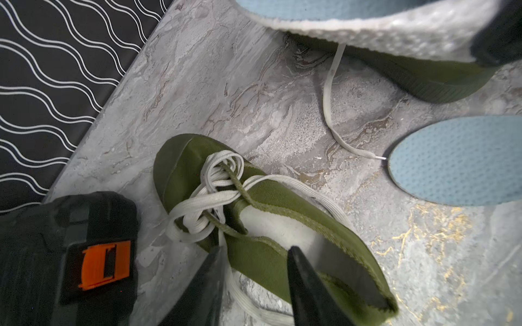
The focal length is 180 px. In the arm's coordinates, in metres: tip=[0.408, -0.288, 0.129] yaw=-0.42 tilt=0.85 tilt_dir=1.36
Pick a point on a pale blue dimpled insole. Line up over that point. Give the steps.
Pale blue dimpled insole: at (455, 163)
Going straight down, the gripper lands at: (276, 245)
Offset right in the picture ~ 0.182 m
Offset up in the picture ~ 0.070 m
Picture right, in the arm's axes = (cos(yaw), sin(yaw)) = (cos(-0.42), sin(-0.42)) = (0.913, -0.408)
Picture up, in the arm's axes = (-sin(yaw), cos(yaw)) = (0.408, 0.913)
Move = offset right * picture right + offset up * picture up = 0.182 * (0.913, -0.408) + 0.070 * (0.408, 0.913) = (0.195, -0.010) m
Goal = tip + move = (0.408, -0.288) + (0.195, -0.010) = (0.603, -0.298) m
Length of the move = sqrt(0.195**2 + (-0.010)**2) = 0.195 m
Lined up to begin with (within 0.02 m)? 0.195 >= 0.02, so no
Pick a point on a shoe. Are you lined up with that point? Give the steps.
Shoe: at (231, 206)
Going straight down, the gripper lands at: (276, 245)
Offset right in the picture ~ -0.031 m
Offset up in the picture ~ 0.029 m
Picture right, in the arm's axes = (cos(yaw), sin(yaw)) = (cos(-0.42), sin(-0.42)) = (0.913, -0.408)
Picture up, in the arm's axes = (-sin(yaw), cos(yaw)) = (0.408, 0.913)
Move = offset right * picture right + offset up * picture up = -0.031 * (0.913, -0.408) + 0.029 * (0.408, 0.913) = (-0.016, 0.039) m
Goal = tip + move = (0.408, -0.288) + (-0.016, 0.039) = (0.392, -0.249) m
Length of the move = sqrt((-0.016)**2 + 0.039**2) = 0.042 m
Lined up (within 0.02 m)? 0.042 >= 0.02, so no
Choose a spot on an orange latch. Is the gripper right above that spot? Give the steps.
Orange latch: at (95, 279)
Going straight down, the gripper lands at: (276, 245)
Offset right in the picture ~ -0.175 m
Offset up in the picture ~ -0.029 m
Picture right, in the arm's axes = (cos(yaw), sin(yaw)) = (cos(-0.42), sin(-0.42)) = (0.913, -0.408)
Picture up, in the arm's axes = (-sin(yaw), cos(yaw)) = (0.408, 0.913)
Move = offset right * picture right + offset up * picture up = -0.175 * (0.913, -0.408) + (-0.029) * (0.408, 0.913) = (-0.172, 0.045) m
Goal = tip + move = (0.408, -0.288) + (-0.172, 0.045) = (0.236, -0.243) m
Length of the move = sqrt((-0.172)**2 + 0.045**2) = 0.178 m
Lined up (within 0.02 m)? 0.178 >= 0.02, so no
